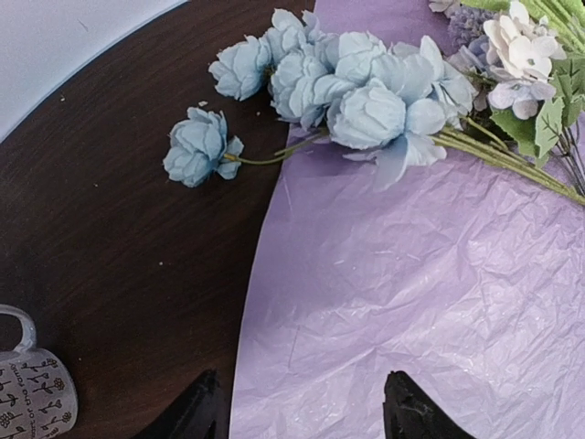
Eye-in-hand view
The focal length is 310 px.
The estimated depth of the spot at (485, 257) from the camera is 19.3 centimeters.
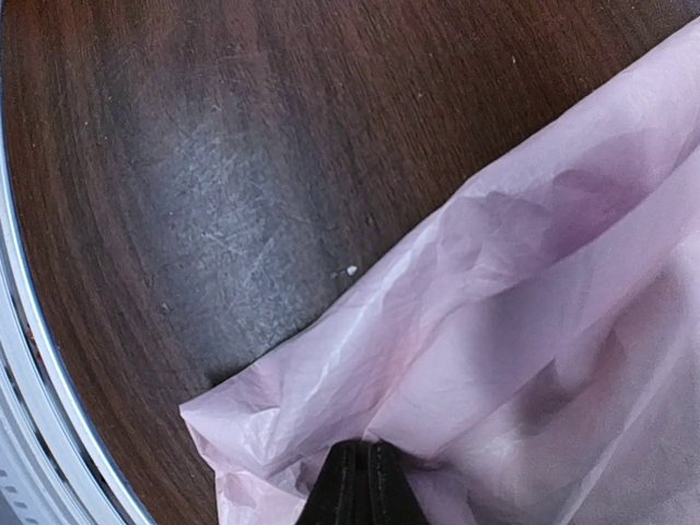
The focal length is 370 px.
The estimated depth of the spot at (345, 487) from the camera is 7.0 centimeters.
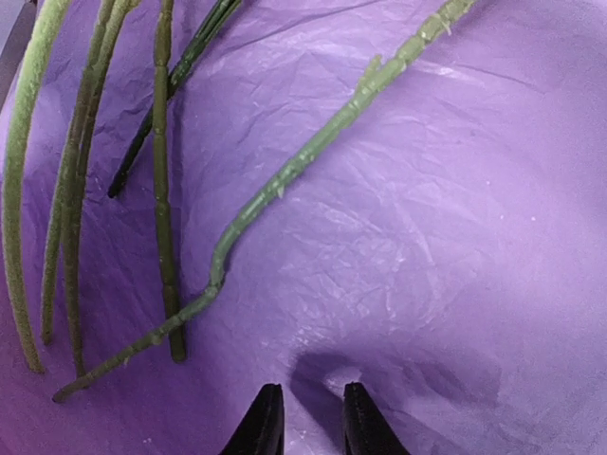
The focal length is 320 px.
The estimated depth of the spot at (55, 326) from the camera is 16.1 centimeters.
